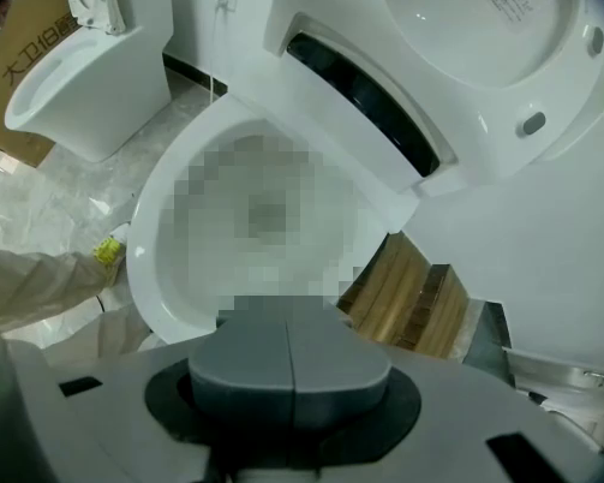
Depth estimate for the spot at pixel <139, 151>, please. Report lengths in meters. Roughly 0.527 meters.
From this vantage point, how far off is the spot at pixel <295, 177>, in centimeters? Roughly 43.1 centimeters.
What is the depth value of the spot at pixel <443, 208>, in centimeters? Roughly 55.7 centimeters.
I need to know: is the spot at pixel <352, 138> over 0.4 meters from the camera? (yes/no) No.
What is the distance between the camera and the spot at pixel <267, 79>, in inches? Roughly 9.6 inches.
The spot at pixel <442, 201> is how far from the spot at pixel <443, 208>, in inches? Roughly 1.4 inches.
